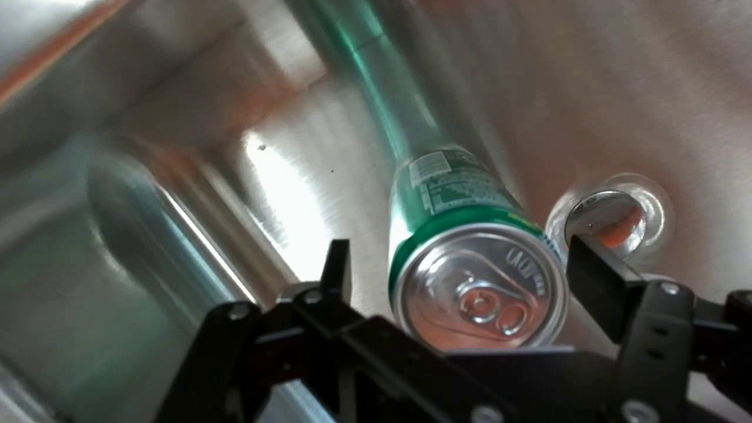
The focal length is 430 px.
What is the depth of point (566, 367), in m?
0.092
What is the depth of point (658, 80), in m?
0.200
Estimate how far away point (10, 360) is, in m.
0.141
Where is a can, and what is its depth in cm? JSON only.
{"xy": [479, 292], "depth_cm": 13.6}
